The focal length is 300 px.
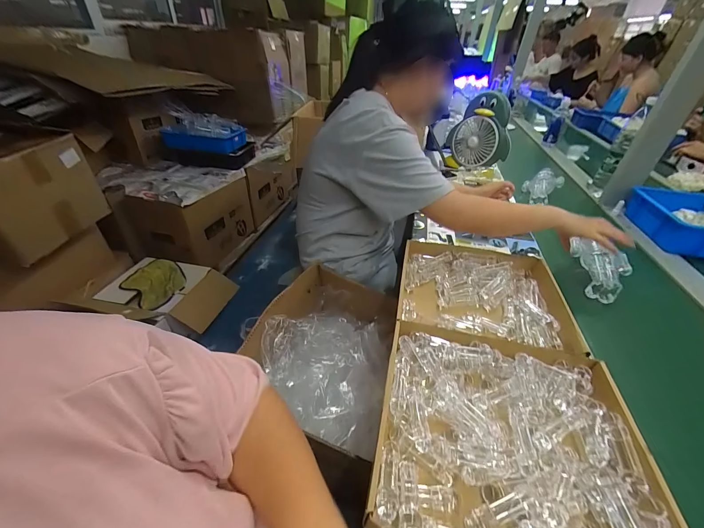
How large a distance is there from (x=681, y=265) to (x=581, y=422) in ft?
2.44

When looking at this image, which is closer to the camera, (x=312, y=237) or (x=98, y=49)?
(x=312, y=237)

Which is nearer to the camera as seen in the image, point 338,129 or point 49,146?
point 338,129

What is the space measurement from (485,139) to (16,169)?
1.66 metres

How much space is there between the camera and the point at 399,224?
1.03 metres

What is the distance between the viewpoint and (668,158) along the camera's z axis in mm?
1524

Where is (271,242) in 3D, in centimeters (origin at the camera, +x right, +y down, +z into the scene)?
(-55.1, -15.1, 206.0)

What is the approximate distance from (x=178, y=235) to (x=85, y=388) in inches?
59.39

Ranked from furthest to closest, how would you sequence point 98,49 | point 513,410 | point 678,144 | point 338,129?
point 98,49
point 678,144
point 338,129
point 513,410

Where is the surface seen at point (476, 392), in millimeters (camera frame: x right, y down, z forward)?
(182, 188, 438)

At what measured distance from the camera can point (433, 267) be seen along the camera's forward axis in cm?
67.4

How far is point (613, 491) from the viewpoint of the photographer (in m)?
0.34

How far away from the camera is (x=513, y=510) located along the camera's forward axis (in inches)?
12.78

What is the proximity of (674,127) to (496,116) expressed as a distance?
0.50 meters

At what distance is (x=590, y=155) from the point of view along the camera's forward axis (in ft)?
6.74

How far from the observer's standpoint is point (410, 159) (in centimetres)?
66.7

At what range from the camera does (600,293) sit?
2.163ft

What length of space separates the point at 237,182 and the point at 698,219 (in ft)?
6.35

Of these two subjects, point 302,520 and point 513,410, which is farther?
point 513,410

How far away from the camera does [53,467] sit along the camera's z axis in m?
0.16

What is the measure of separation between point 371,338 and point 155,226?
125.5 centimetres

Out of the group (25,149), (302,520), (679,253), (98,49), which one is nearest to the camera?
(302,520)

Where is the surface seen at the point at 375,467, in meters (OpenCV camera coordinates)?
(0.027, 0.235, 0.346)
